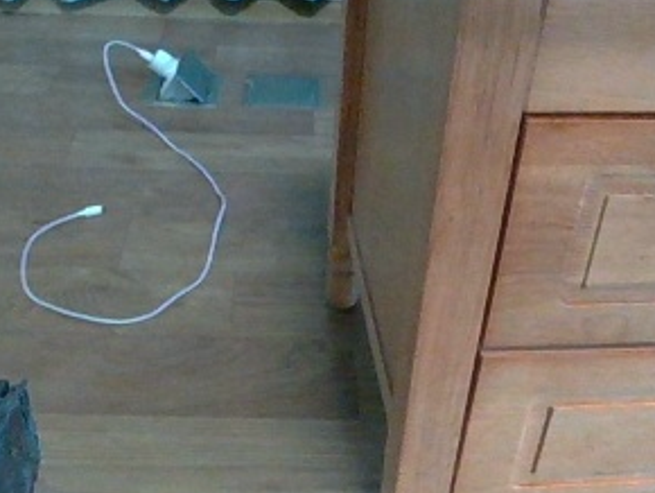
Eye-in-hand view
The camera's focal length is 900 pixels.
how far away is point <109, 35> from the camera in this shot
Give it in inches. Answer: 63.7in.
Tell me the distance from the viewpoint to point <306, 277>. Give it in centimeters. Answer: 102.8cm.
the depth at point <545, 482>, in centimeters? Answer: 59.3cm.
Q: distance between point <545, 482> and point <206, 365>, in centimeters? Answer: 40.5cm.
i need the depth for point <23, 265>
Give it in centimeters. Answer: 102.2cm.
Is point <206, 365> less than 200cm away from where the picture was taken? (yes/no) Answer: Yes.
